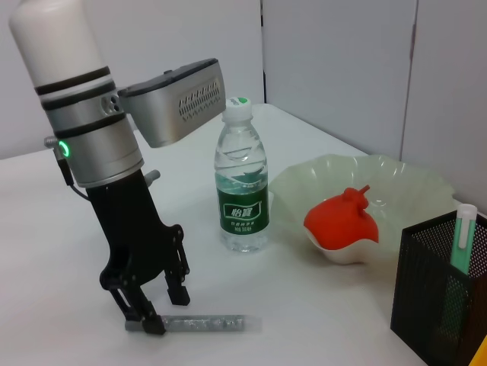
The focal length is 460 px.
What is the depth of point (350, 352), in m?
0.408
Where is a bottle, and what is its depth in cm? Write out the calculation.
Location: (240, 160)
Edge pixels: (236, 97), (246, 252)
Apparent size = sqrt((246 - 236)^2 + (252 - 97)^2) = 155 px
Real size: about 18.0 cm
Distance = focal length * real size / apparent size = 460 * 18.0 / 155 = 53.4 cm
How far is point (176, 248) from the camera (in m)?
0.426
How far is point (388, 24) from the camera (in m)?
0.664
